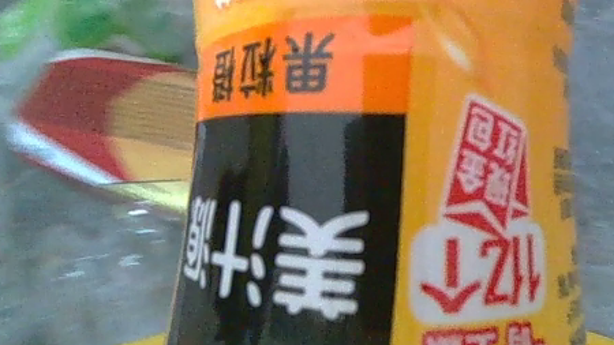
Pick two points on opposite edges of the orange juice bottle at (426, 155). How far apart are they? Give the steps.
Real size: about 4.3 cm
Edge pixels: (196, 155), (570, 155)
Size in pixels = 570 - 196 = 374 px
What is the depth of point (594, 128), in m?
0.219
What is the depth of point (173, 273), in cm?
26.4
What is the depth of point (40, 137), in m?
0.236
